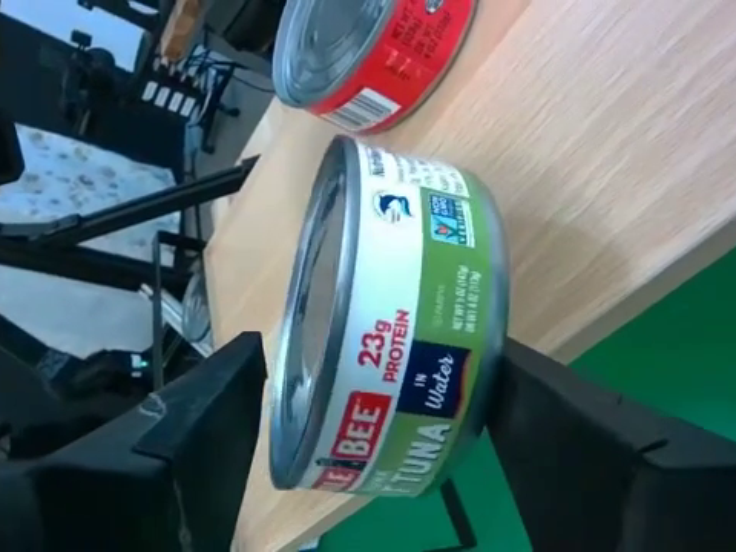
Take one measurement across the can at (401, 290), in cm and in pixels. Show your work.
True size ≈ 7.0 cm
Edges: (361, 493), (427, 161)
Size in the image = √((427 − 361)² + (493 − 161)²) = 338 px
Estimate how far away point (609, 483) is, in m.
0.063
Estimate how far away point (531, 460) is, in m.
0.082
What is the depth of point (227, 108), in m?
3.234
